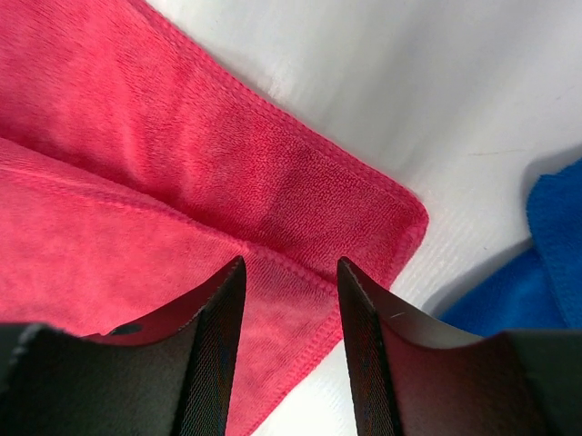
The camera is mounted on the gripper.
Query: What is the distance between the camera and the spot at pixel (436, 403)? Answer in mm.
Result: 51 millimeters
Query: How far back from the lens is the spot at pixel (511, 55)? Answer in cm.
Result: 12 centimeters
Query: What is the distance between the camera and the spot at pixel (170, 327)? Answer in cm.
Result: 7 centimeters
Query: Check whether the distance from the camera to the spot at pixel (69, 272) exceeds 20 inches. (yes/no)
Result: no
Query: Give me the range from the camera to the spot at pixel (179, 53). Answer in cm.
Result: 13 centimeters
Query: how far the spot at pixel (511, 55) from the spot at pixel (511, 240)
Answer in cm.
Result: 7 centimeters
